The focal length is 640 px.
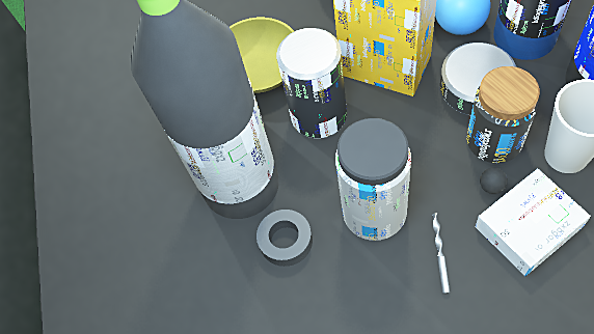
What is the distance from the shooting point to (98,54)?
33.44 inches

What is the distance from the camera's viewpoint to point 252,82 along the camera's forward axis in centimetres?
79.4

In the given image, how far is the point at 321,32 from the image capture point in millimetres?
667

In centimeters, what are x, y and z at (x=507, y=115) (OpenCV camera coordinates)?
(20.6, -5.0, 62.2)

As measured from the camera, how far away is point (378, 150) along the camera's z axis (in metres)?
0.57

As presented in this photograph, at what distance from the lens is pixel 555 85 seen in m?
0.75

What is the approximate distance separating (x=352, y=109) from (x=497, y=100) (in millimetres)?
190

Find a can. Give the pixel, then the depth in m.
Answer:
[313,81], 0.648 m

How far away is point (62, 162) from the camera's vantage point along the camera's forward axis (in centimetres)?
77.6

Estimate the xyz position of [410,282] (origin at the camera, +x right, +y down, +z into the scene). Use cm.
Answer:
(11.7, 11.9, 65.4)

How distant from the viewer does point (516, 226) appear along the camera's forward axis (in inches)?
25.13

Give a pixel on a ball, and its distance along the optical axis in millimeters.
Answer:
[493, 181], 668 millimeters

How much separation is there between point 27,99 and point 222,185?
519mm

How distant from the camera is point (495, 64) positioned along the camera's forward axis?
727mm

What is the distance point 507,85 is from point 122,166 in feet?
1.45
